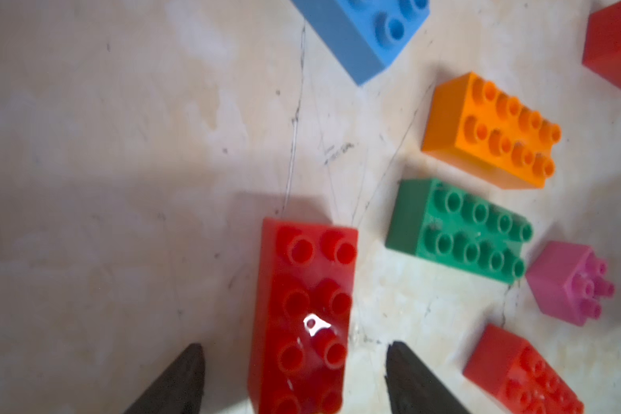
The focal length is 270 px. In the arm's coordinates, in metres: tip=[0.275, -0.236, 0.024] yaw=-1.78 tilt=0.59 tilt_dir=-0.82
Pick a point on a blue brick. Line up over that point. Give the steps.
Blue brick: pixel (365, 9)
Spot straight below the gripper: (294, 357)
Gap right in the image ≈ 0.024 m
Gap up in the image ≈ 0.115 m
Image right, in the arm's axes = (cos(yaw), sin(yaw)) = (cos(-1.78), sin(-1.78)) = (-0.208, -0.978)
Image up, in the arm's axes = (-sin(yaw), cos(yaw)) = (0.978, -0.208)
Move = gap right * image right + gap up * image up = 0.024 * (-0.208, -0.978) + 0.115 * (0.978, -0.208) = (0.107, -0.047) m
Goal = tip + move = (0.275, -0.236) + (0.107, -0.047) = (0.382, -0.283) m
Length of the move = sqrt(0.107^2 + (-0.047)^2) = 0.117 m
Lined up before the move (within 0.02 m)? 0.117 >= 0.02, so no
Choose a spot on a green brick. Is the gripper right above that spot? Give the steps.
Green brick: pixel (450, 228)
Spot straight below the gripper: (294, 357)
Gap right in the image ≈ 0.067 m
Gap up in the image ≈ 0.042 m
Image right, in the arm's axes = (cos(yaw), sin(yaw)) = (cos(-1.78), sin(-1.78)) = (-0.208, -0.978)
Image up, in the arm's axes = (-sin(yaw), cos(yaw)) = (0.978, -0.208)
Move = gap right * image right + gap up * image up = 0.067 * (-0.208, -0.978) + 0.042 * (0.978, -0.208) = (0.027, -0.074) m
Goal = tip + move = (0.275, -0.236) + (0.027, -0.074) = (0.302, -0.310) m
Length of the move = sqrt(0.027^2 + (-0.074)^2) = 0.079 m
Lined up (within 0.02 m)? 0.079 >= 0.02, so no
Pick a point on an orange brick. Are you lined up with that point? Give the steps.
Orange brick: pixel (492, 137)
Spot straight below the gripper: (294, 357)
Gap right in the image ≈ 0.089 m
Gap up in the image ≈ 0.079 m
Image right, in the arm's axes = (cos(yaw), sin(yaw)) = (cos(-1.78), sin(-1.78)) = (-0.208, -0.978)
Image up, in the arm's axes = (-sin(yaw), cos(yaw)) = (0.978, -0.208)
Move = gap right * image right + gap up * image up = 0.089 * (-0.208, -0.978) + 0.079 * (0.978, -0.208) = (0.059, -0.103) m
Goal = tip + move = (0.275, -0.236) + (0.059, -0.103) = (0.334, -0.339) m
Length of the move = sqrt(0.059^2 + (-0.103)^2) = 0.119 m
Lined up (within 0.02 m)? 0.119 >= 0.02, so no
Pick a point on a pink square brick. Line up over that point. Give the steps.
Pink square brick: pixel (569, 285)
Spot straight below the gripper: (294, 357)
Gap right in the image ≈ 0.157 m
Gap up in the image ≈ 0.010 m
Image right, in the arm's axes = (cos(yaw), sin(yaw)) = (cos(-1.78), sin(-1.78)) = (-0.208, -0.978)
Image up, in the arm's axes = (-sin(yaw), cos(yaw)) = (0.978, -0.208)
Move = gap right * image right + gap up * image up = 0.157 * (-0.208, -0.978) + 0.010 * (0.978, -0.208) = (-0.023, -0.156) m
Goal = tip + move = (0.275, -0.236) + (-0.023, -0.156) = (0.252, -0.392) m
Length of the move = sqrt((-0.023)^2 + (-0.156)^2) = 0.158 m
Lined up before the move (within 0.02 m)? 0.158 >= 0.02, so no
